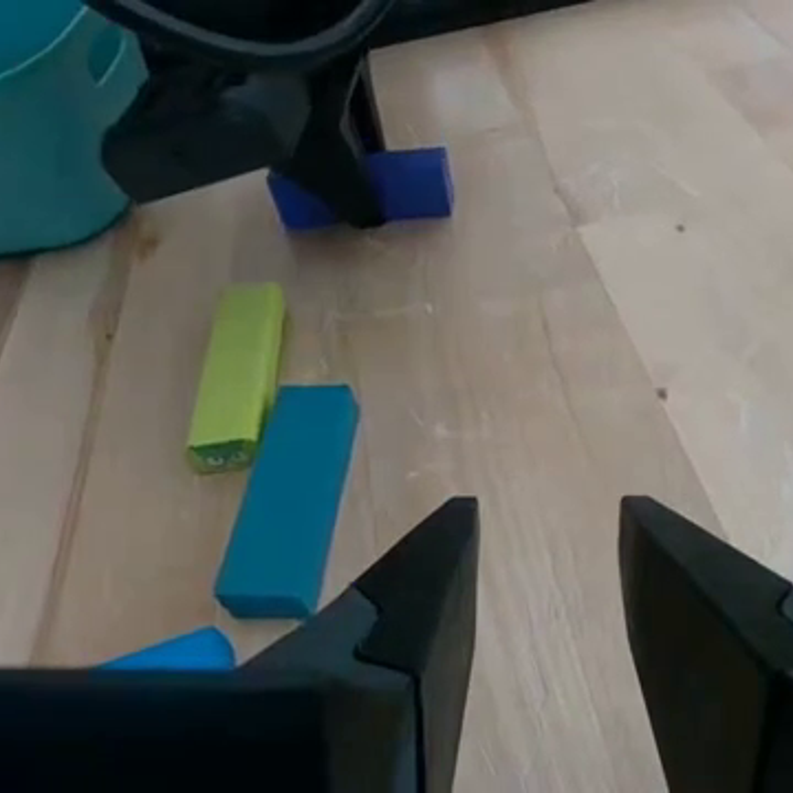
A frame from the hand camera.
> Tell me the move, in the camera's own directions (left/right, up/down, forward/back), that brings the small blue wooden block @ column 278, row 551 to where the yellow-green bar @ column 247, row 327 is. In m, please. A rough figure will do. Positive means right and down and forward.
[-0.03, -0.07, 0.06]
> width of the yellow-green bar more than 0.052 m?
No
> Is a finger opening of 0.07 m wide enough for the small blue wooden block @ column 278, row 551?
Yes
